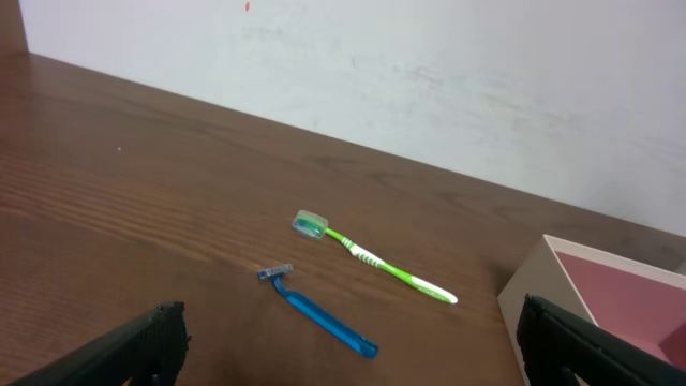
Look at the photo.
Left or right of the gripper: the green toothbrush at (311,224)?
left
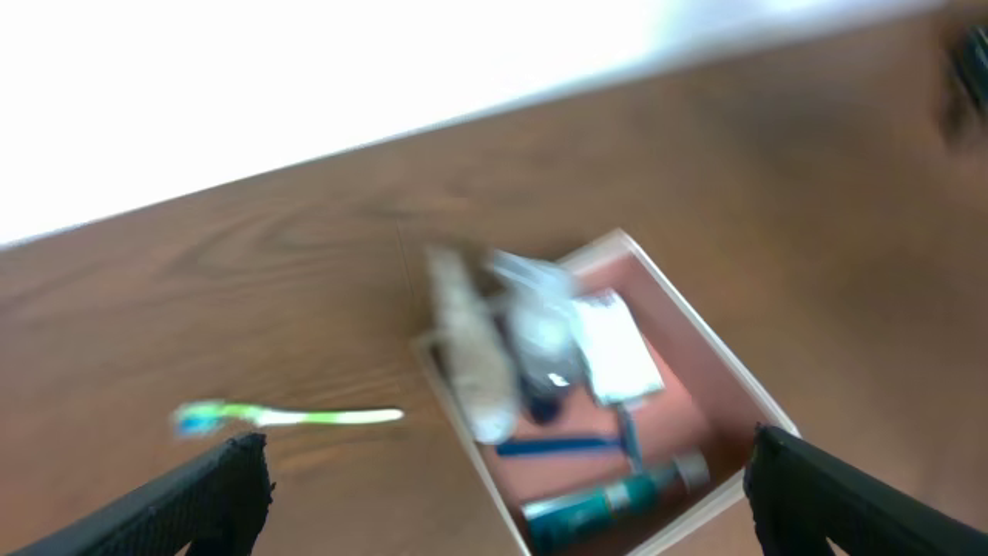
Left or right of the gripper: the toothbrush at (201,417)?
left
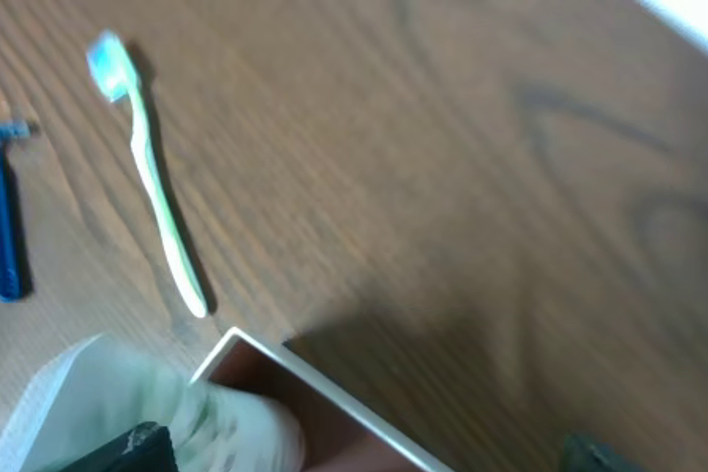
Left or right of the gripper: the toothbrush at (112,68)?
left
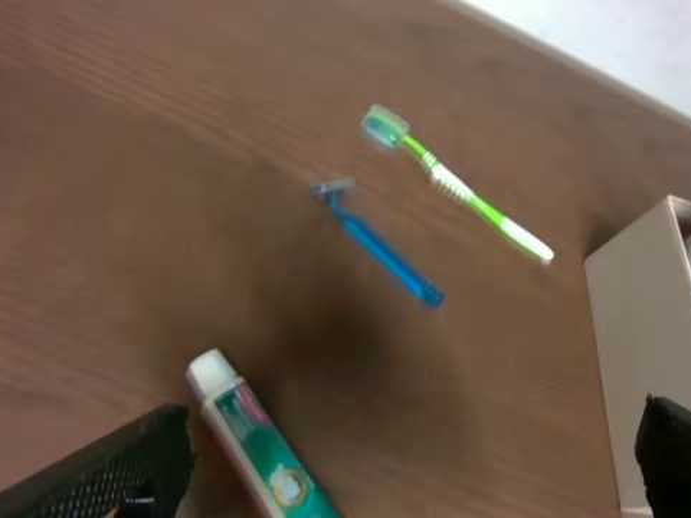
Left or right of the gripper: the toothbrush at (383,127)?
left
